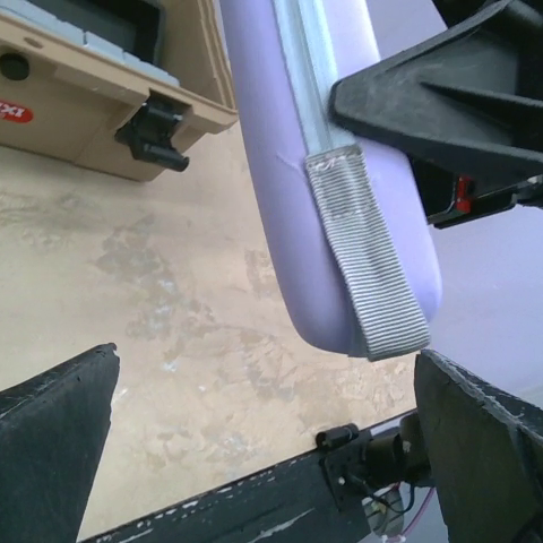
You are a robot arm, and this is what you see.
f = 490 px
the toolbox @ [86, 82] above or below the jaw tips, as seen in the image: above
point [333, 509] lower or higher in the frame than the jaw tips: lower
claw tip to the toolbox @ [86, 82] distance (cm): 37.6
